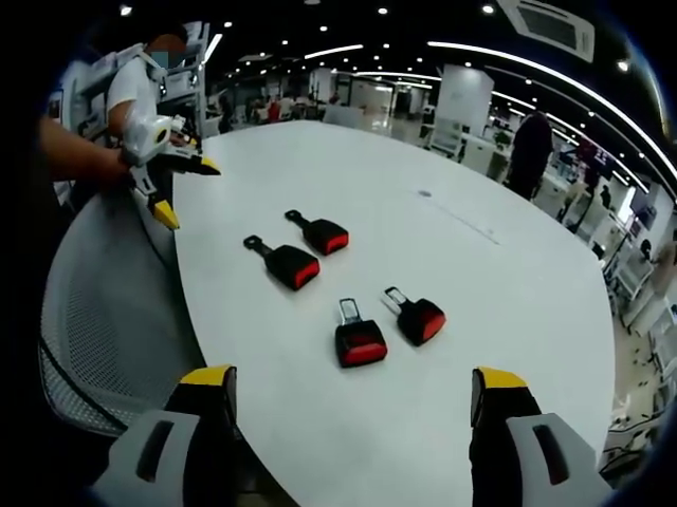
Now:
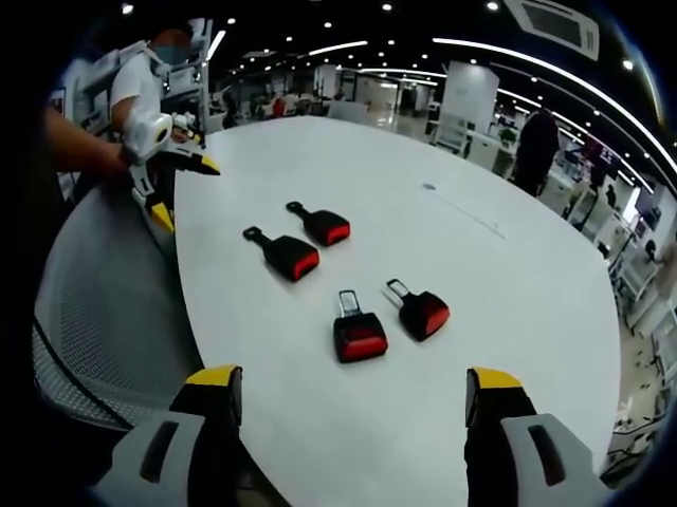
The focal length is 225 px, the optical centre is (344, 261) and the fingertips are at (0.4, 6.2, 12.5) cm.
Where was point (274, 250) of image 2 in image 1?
[275, 259]
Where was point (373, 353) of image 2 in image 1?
[373, 358]
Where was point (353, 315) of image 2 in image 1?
[354, 322]
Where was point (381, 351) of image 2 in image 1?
[380, 356]
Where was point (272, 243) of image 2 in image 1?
[273, 252]
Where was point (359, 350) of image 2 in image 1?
[359, 355]
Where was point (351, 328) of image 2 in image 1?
[352, 335]
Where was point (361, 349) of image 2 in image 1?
[361, 354]
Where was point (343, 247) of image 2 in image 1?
[342, 256]
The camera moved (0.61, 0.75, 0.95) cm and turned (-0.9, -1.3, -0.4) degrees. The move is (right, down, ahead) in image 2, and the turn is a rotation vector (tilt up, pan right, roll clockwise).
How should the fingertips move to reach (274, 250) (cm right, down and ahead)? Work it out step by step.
Match in image 1: (275, 259)
Lens distortion: small
With the camera's turn undone = (275, 259) rotated by (0.9, 1.3, 0.4) degrees = (281, 255)
Shift in x = 281 - 274 = 7 px, too small to triangulate
Depth by eye ≈ 30.0 cm
Right of the camera ≈ -9.7 cm
Down from the camera ≈ -1.5 cm
From the fingertips = (right, down, depth) - fingertips = (-9.7, -1.5, 30.0) - (0.4, 6.2, 12.5) = (-10.1, -7.7, 17.5) cm
Is that point where the fingertips would close? no
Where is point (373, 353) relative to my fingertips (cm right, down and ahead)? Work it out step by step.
Match in image 1: (373, 358)
Lens distortion: small
With the camera's turn undone = (373, 358) rotated by (0.9, 1.3, 0.4) degrees = (377, 354)
Shift in x = 377 - 373 = 4 px, too small to triangulate
Depth by eye ≈ 21.8 cm
Right of the camera ≈ 3.0 cm
Down from the camera ≈ 9.5 cm
From the fingertips = (right, down, depth) - fingertips = (3.0, 9.5, 21.8) - (0.4, 6.2, 12.5) = (2.6, 3.3, 9.3) cm
Is that point where the fingertips would close? no
